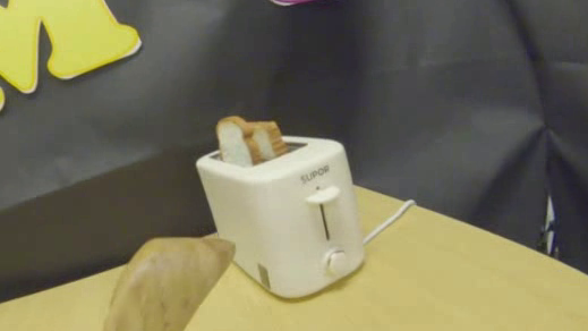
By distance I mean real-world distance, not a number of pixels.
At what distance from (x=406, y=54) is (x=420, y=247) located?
368 millimetres

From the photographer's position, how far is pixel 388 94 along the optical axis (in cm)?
61.6

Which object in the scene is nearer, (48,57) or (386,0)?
(48,57)

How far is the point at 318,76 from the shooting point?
573 millimetres

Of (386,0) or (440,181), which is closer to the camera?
(386,0)

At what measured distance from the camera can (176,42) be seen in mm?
484

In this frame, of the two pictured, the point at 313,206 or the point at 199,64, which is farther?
the point at 199,64

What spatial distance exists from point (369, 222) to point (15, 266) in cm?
59.1

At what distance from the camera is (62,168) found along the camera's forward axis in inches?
18.20

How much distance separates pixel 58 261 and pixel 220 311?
0.32m

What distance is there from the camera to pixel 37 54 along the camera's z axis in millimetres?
425

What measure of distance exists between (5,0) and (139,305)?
61.4 cm

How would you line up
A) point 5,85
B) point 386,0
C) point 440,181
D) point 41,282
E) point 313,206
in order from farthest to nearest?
point 440,181, point 386,0, point 41,282, point 5,85, point 313,206

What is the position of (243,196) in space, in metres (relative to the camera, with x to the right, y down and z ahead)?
(-0.055, 0.038, 0.388)

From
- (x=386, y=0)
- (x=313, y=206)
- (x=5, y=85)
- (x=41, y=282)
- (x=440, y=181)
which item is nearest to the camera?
(x=313, y=206)

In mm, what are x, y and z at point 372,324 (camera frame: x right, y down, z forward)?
(92, 165, 324)

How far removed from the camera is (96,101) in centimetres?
46.4

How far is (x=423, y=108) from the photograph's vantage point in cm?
63.6

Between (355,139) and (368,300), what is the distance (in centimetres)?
33.7

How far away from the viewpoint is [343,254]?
1.293ft

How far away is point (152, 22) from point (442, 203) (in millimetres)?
621

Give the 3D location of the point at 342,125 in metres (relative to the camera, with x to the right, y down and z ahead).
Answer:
(0.087, -0.076, 0.614)

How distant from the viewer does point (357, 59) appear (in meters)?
0.58
